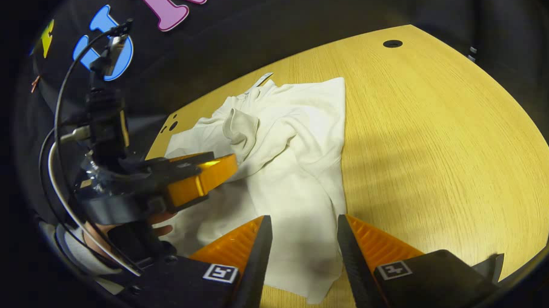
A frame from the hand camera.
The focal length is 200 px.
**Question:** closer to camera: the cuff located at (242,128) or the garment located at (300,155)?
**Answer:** I'd say the garment.

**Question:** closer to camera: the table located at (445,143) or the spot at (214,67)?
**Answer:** I'd say the table located at (445,143).

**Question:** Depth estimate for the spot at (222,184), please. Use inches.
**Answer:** Approximately 14.1 in.

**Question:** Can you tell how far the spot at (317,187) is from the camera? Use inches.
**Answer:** About 9.9 in.

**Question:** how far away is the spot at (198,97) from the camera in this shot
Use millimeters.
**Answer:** The camera is 736 mm from the spot at (198,97).

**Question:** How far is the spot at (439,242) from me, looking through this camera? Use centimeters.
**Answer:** Maybe 13.7 cm.

